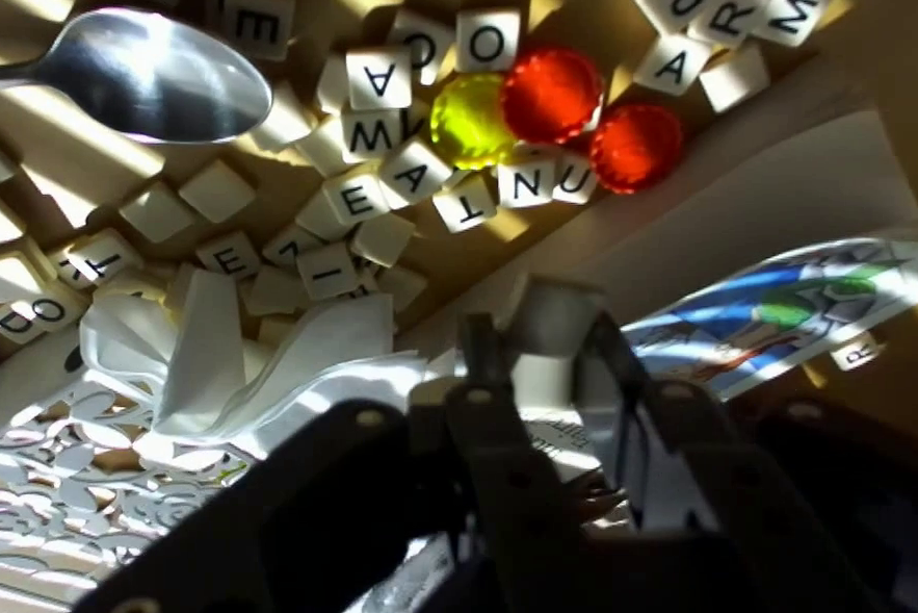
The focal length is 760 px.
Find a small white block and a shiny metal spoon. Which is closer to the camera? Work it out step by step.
Small white block: pixel (217, 193), depth ≈ 25.4 cm
Shiny metal spoon: pixel (162, 83), depth ≈ 21.8 cm
Comparison: 21.8 < 25.4
Closer: shiny metal spoon
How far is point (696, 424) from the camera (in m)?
0.118
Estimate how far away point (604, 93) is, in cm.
24.8
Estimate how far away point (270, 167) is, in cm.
25.4
